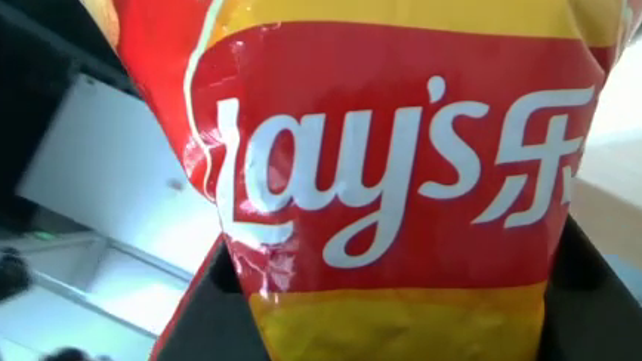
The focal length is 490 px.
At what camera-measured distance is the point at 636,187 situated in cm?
39.1

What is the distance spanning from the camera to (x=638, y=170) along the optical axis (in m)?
0.343

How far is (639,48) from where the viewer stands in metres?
0.314

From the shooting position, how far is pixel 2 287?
0.310 metres
